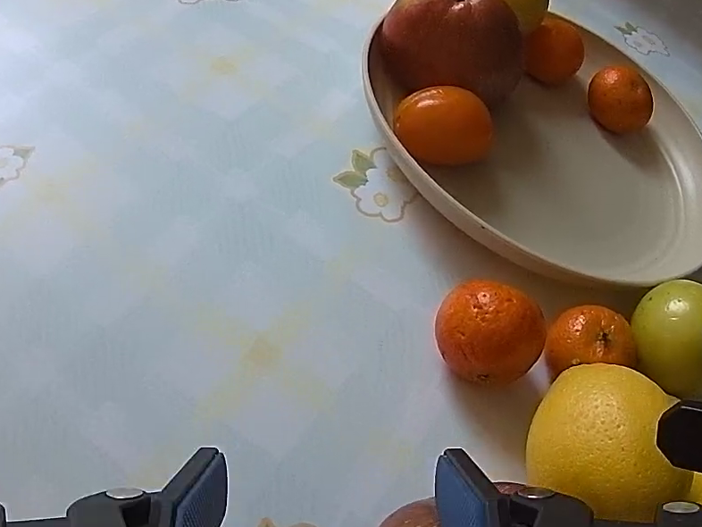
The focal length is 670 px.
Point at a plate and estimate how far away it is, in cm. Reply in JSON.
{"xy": [575, 203], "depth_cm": 29.8}
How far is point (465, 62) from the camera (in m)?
0.277
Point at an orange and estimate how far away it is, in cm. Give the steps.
Pixel: (486, 324)
Edges: (434, 325), (544, 339)
Apparent size = sqrt((544 - 434)^2 + (339 - 325)^2) = 111 px
True size ≈ 3.8 cm
Depth = focal length * true size / apparent size = 670 * 3.8 / 111 = 22.9 cm
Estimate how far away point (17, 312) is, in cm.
21.5
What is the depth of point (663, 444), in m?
0.155
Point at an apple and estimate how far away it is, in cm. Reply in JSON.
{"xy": [447, 29], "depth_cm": 27.2}
